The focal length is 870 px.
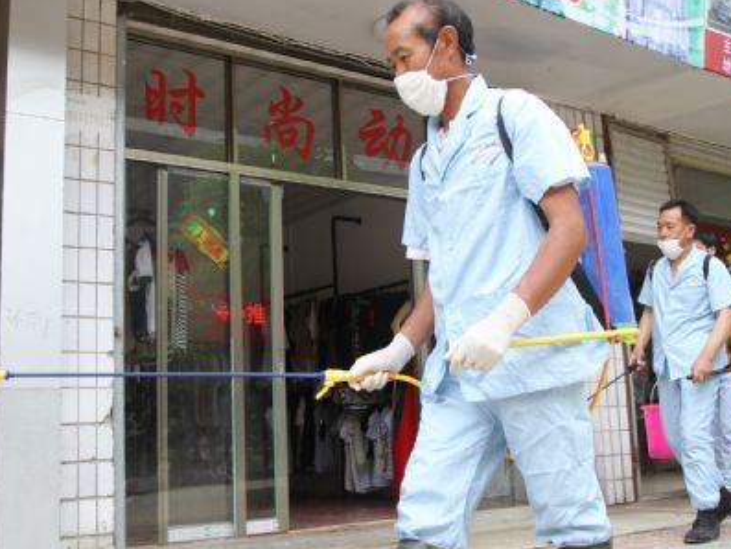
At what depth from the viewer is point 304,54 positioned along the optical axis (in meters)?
6.38

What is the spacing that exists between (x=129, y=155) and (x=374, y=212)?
323 centimetres

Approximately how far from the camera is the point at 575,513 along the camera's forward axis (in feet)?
7.50

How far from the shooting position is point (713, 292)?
5.31 meters

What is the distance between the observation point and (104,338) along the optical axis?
16.4 ft

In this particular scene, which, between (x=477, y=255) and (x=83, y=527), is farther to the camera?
(x=83, y=527)

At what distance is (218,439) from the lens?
5.59 metres

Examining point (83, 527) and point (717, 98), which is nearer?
point (83, 527)

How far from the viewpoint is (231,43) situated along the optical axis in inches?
237

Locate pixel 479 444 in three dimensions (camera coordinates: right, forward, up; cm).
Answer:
(31, 233, -46)

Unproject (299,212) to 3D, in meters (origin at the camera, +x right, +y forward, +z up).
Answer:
(-0.62, 8.11, 0.57)

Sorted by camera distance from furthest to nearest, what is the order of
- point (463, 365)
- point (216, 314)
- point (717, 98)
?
point (717, 98)
point (216, 314)
point (463, 365)

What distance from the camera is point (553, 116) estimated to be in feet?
7.91

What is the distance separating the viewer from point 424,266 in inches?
274

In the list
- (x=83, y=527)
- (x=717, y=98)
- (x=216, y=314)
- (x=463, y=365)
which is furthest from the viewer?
(x=717, y=98)

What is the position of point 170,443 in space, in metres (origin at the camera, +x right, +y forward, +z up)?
(-1.21, 5.37, -1.04)

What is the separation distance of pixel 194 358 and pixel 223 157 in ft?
4.50

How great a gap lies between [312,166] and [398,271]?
230 centimetres

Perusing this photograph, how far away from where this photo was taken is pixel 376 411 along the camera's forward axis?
26.0 feet

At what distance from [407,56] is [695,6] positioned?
5.17 meters

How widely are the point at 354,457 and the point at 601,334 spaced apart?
18.9 feet

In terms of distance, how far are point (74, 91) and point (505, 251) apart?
11.8 ft

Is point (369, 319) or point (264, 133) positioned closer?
point (264, 133)
